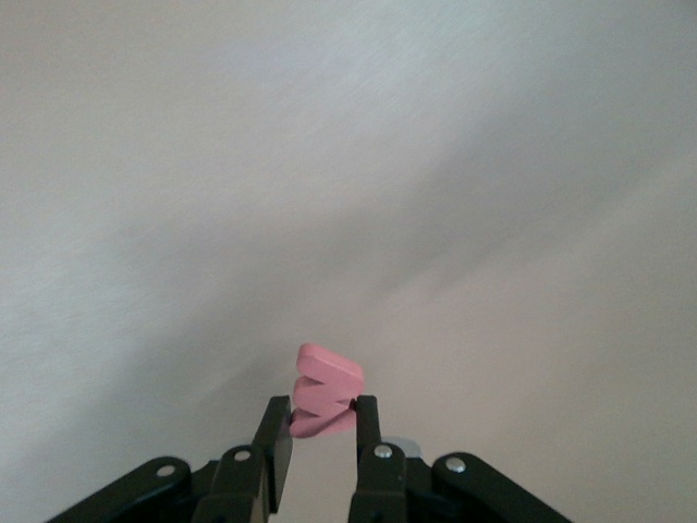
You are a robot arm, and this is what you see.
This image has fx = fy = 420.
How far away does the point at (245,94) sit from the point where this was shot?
21.4 cm.
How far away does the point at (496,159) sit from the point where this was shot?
23.8 cm.
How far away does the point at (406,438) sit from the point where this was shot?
27.3 cm.
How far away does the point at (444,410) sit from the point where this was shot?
27.1 cm.
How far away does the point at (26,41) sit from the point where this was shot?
19.7 cm.
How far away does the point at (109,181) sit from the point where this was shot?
21.5 cm.
